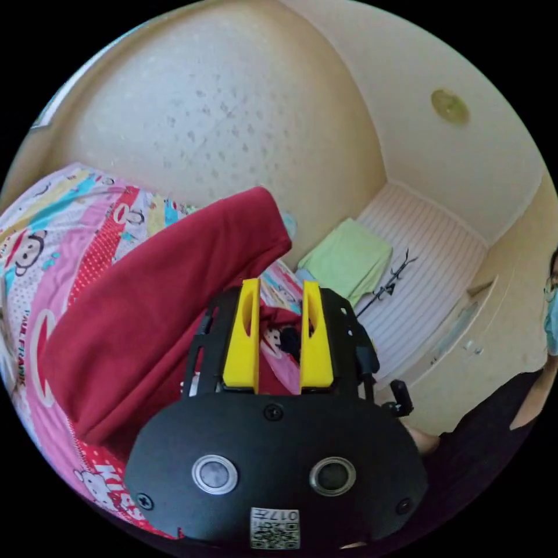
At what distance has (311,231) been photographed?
210.6 cm

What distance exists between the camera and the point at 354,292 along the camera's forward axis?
206.8cm

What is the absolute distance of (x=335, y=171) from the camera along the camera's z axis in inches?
63.58

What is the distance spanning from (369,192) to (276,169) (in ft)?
5.911

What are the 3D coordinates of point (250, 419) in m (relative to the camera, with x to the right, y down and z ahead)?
(-0.011, 0.045, 0.043)

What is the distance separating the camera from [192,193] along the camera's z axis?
3.455ft

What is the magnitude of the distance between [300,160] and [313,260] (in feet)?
4.446

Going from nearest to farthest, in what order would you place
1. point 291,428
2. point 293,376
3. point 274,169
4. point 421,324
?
point 291,428 < point 293,376 < point 274,169 < point 421,324

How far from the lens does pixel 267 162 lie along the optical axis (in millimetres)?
1208

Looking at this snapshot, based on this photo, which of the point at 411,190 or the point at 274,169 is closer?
the point at 274,169

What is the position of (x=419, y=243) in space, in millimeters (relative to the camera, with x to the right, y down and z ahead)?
(2082, -615, 1910)

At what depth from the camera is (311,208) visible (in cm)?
182.1

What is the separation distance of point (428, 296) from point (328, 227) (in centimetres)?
179.9

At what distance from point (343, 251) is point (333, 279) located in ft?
1.403

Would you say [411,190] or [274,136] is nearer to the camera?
[274,136]

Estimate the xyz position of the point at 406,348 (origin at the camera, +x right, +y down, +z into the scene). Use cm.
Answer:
(181.0, 92.8, 187.1)

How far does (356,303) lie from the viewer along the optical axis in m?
2.053

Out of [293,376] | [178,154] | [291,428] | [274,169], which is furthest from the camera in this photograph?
[274,169]

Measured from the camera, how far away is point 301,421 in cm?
4.3

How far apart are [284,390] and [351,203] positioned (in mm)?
2524

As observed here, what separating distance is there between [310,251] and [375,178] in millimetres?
1669

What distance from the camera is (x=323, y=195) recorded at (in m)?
1.778
